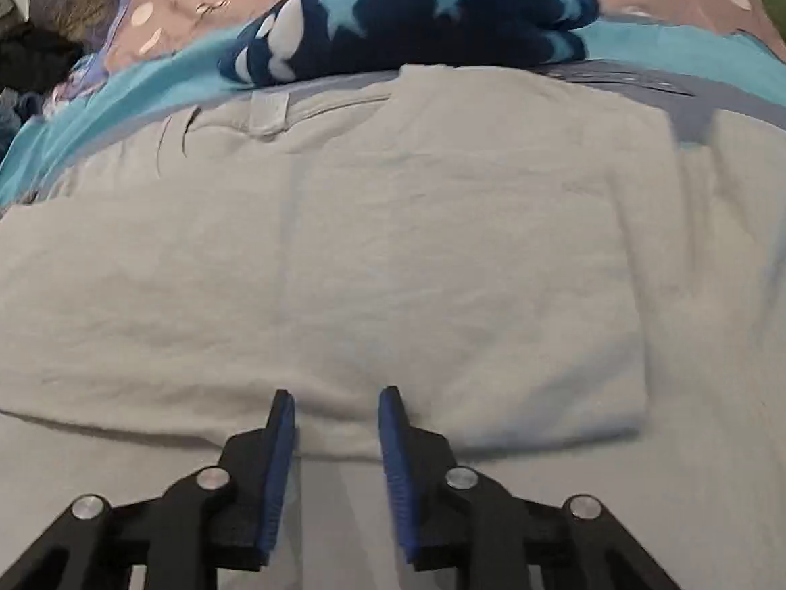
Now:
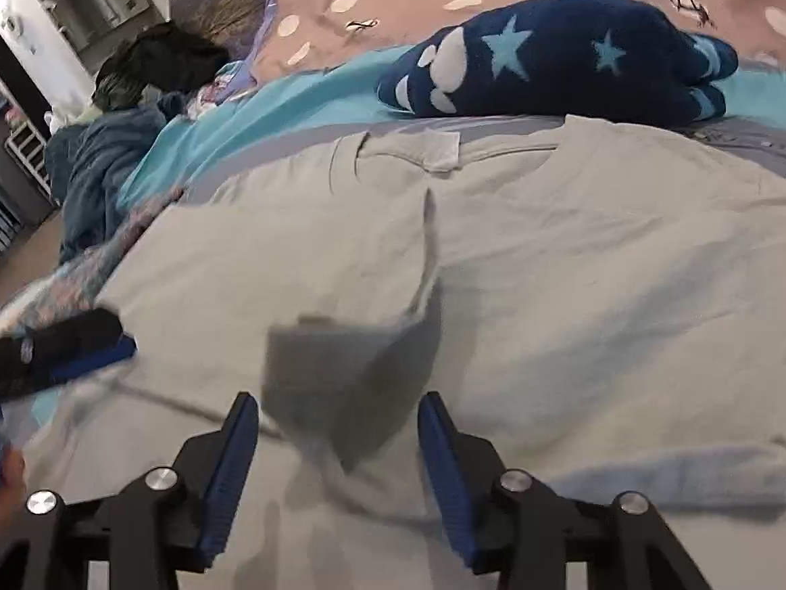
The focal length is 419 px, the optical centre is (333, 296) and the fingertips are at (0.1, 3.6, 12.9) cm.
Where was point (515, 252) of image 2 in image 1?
[342, 203]
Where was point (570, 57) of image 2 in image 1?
[407, 7]
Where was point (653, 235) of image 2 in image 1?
[497, 173]
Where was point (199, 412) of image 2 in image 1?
[47, 420]
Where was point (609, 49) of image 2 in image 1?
out of view
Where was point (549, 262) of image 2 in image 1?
[380, 212]
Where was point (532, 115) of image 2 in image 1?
[370, 71]
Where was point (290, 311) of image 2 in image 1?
[119, 301]
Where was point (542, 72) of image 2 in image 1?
[379, 26]
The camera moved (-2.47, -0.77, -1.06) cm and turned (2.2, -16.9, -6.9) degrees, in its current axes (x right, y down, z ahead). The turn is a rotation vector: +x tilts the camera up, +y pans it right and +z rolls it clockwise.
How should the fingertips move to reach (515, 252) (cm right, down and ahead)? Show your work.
Match in image 1: (342, 203)
Lens distortion: too large to triangulate
Estimated depth ≈ 17.4 cm
Right of the camera ≈ 8.1 cm
Down from the camera ≈ -2.0 cm
Offset = (right, down, depth) - fingertips = (8.1, -2.0, 17.4) - (0.1, 3.6, 12.9) = (8.0, -5.6, 4.5) cm
If I closed now, would that point be between the fingertips? no
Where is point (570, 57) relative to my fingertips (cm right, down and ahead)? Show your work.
Match in image 1: (407, 7)
Lens distortion: too large to triangulate
Estimated depth ≈ 20.9 cm
Right of the camera ≈ 15.6 cm
Down from the camera ≈ -15.7 cm
Offset = (right, down, depth) - fingertips = (15.6, -15.7, 20.9) - (0.1, 3.6, 12.9) = (15.5, -19.3, 8.0) cm
If I closed now, would that point be between the fingertips? no
